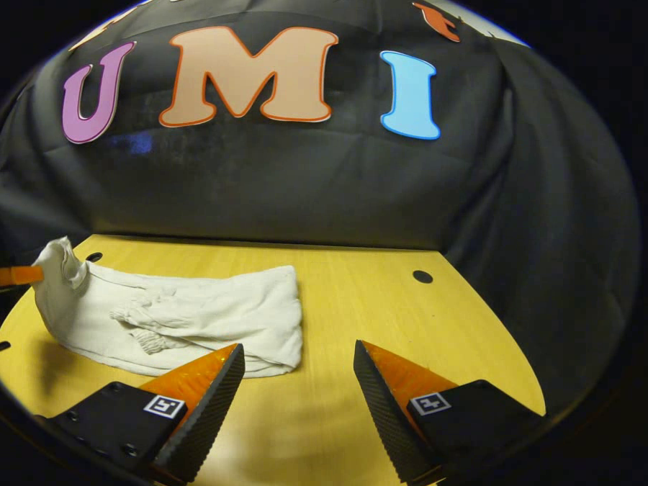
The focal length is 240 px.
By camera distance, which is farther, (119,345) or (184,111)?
(184,111)

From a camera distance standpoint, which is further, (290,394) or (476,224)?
(476,224)

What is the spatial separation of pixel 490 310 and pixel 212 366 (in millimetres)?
594

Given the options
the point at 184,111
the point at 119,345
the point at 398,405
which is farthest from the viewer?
the point at 184,111

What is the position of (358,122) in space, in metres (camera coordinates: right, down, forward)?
(0.085, -0.310, 0.456)

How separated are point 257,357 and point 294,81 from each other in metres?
0.586

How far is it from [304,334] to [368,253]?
0.347 m

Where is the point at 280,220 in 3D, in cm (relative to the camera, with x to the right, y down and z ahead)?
(-10.9, -6.4, 57.0)

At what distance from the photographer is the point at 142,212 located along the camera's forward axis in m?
0.489

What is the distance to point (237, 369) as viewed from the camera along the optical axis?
4.50 inches

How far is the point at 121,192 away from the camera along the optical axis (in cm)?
43.4

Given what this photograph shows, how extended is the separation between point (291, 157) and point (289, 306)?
0.358 metres

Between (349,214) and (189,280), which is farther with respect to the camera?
(349,214)

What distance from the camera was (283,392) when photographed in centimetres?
24.2

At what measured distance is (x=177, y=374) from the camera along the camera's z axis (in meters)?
0.082

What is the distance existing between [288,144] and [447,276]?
0.549 metres

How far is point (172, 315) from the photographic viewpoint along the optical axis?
25.8 cm

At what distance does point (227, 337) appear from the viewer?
0.870ft

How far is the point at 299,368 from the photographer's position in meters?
0.284

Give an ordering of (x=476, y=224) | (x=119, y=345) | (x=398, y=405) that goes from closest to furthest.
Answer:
1. (x=398, y=405)
2. (x=119, y=345)
3. (x=476, y=224)

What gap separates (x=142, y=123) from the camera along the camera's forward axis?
0.336m

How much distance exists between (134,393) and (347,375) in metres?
0.296

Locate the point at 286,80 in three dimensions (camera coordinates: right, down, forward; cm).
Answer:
(-6.6, -40.2, 37.6)
